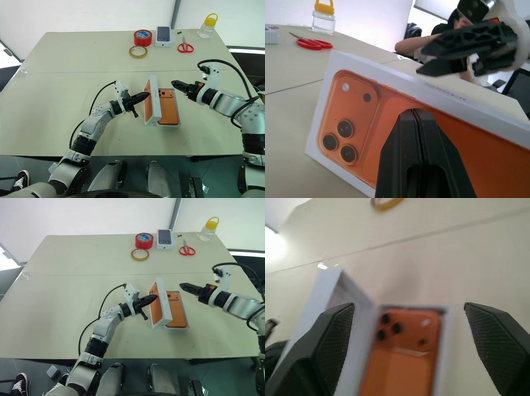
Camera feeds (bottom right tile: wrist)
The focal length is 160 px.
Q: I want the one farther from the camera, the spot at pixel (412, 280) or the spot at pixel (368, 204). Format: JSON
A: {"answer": "spot at pixel (368, 204)"}
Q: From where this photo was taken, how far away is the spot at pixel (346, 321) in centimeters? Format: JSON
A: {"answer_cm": 8.7}
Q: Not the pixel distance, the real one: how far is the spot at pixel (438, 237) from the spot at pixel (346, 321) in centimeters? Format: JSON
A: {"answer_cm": 20.3}
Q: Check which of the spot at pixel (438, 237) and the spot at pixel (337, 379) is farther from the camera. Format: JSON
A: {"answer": "spot at pixel (438, 237)"}
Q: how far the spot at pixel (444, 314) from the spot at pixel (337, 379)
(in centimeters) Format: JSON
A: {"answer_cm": 12.7}
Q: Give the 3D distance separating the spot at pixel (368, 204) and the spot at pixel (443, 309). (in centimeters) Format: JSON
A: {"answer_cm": 35.3}
